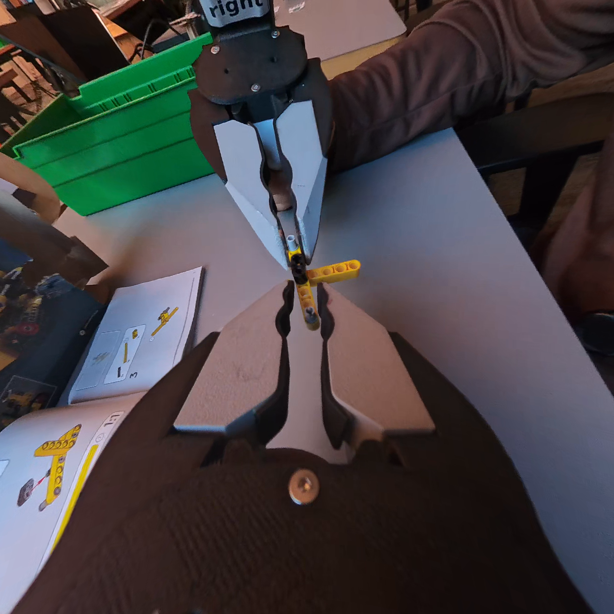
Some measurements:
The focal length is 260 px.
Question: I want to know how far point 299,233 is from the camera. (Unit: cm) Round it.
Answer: 15 cm

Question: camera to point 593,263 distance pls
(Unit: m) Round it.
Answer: 0.21 m

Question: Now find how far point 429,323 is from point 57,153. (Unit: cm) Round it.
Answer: 46 cm

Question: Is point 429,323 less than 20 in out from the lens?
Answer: yes

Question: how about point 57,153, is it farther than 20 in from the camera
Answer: no

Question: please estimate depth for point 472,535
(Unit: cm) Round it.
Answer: 4 cm

